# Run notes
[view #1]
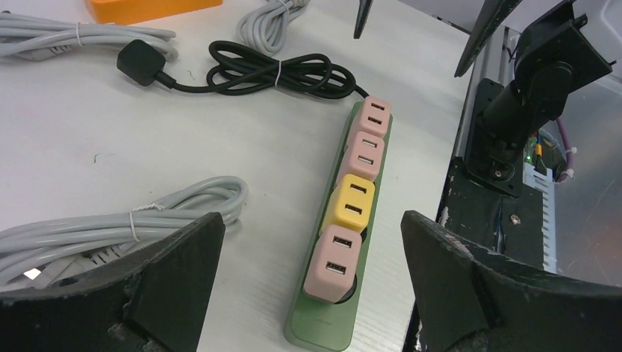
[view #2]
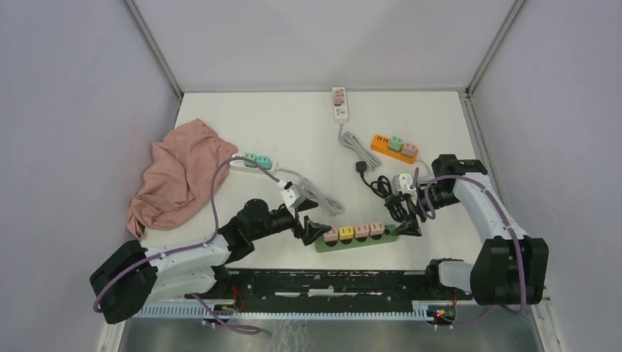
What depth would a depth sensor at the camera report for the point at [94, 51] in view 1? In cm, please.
35.0
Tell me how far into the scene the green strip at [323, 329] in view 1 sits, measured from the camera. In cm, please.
22.3
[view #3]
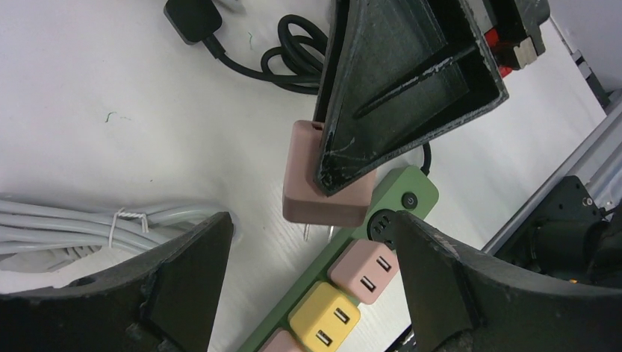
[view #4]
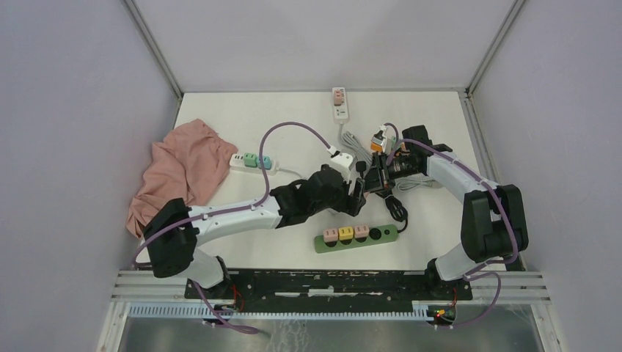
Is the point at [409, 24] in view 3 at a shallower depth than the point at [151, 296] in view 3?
No
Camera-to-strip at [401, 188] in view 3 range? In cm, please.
29.0
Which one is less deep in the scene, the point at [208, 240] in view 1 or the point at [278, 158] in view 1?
point at [208, 240] in view 1
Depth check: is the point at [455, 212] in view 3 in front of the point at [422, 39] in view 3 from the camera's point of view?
No
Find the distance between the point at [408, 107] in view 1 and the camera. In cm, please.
41.2
